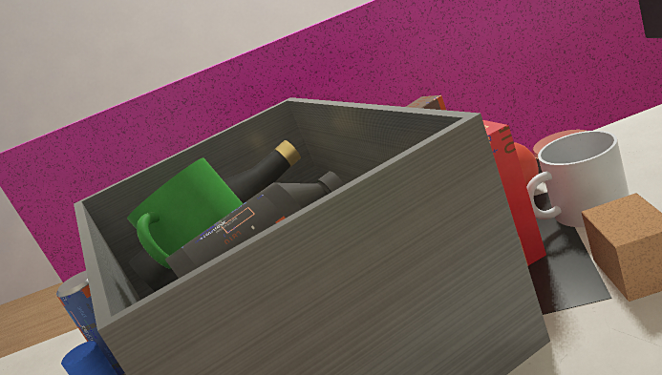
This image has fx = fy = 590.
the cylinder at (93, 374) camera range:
694 millimetres
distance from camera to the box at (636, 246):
500 millimetres
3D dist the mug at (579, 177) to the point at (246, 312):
411 millimetres
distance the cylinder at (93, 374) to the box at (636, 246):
595 millimetres
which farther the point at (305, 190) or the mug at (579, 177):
The mug at (579, 177)
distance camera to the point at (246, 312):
390 millimetres
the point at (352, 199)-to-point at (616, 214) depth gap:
137 millimetres
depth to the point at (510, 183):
597 millimetres
